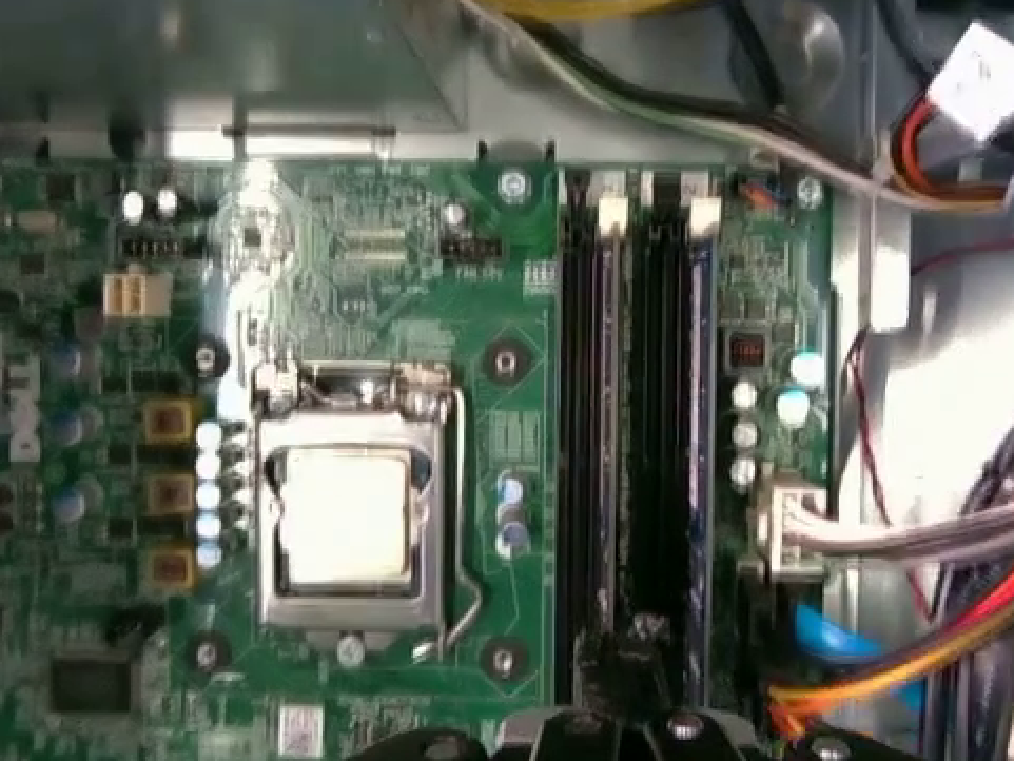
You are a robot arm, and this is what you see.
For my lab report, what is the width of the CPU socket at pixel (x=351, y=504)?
Something like 46 mm.

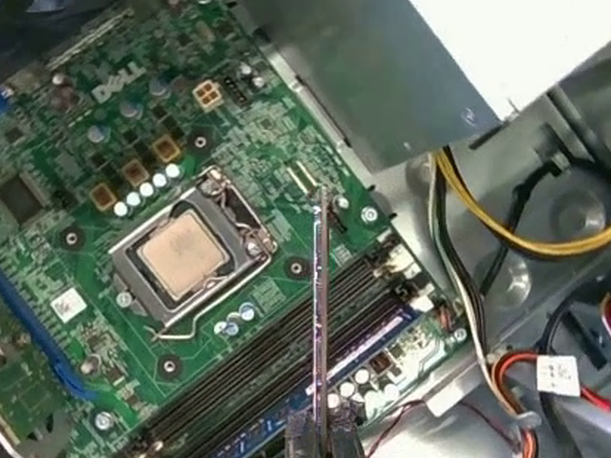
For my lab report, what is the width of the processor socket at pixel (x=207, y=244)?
Something like 68 mm.

